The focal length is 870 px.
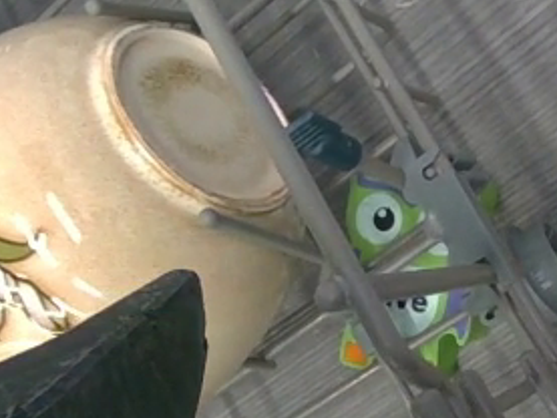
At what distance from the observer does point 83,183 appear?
0.702 ft

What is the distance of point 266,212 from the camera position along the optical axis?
23.4cm

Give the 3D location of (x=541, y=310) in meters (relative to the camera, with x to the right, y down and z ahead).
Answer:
(0.080, 0.031, 0.257)

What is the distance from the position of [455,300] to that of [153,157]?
0.360ft

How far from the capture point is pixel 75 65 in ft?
0.74

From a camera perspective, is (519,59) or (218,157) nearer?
(218,157)

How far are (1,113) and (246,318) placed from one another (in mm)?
78

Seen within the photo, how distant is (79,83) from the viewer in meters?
0.22

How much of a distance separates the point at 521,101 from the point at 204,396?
14.1 cm

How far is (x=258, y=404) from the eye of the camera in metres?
0.34

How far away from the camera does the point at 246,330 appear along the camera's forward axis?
0.783 feet

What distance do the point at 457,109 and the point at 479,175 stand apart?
2.7cm

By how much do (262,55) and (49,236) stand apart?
0.505ft

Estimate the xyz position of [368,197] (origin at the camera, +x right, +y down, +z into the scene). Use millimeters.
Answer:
(31, -4, 294)

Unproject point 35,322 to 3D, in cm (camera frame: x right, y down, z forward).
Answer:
(-5.4, 2.6, 21.2)

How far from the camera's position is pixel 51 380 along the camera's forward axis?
0.336 feet

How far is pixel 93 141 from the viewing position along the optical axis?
21.7 cm

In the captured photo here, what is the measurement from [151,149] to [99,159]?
0.01 metres

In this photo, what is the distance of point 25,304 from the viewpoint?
21.2 cm
